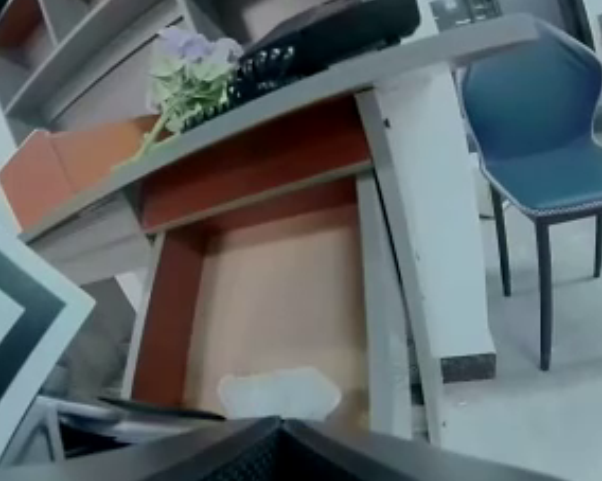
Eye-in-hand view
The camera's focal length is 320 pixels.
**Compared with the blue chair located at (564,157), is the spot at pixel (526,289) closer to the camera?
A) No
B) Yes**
A

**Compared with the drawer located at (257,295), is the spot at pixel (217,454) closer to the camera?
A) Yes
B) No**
A

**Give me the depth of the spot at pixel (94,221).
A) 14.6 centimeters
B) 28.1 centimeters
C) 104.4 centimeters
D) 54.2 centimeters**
B

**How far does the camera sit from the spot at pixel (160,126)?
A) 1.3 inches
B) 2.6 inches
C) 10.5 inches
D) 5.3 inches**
C

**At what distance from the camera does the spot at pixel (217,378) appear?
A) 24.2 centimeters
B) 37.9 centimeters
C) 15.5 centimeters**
A

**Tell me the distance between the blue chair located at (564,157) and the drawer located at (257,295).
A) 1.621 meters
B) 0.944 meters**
B

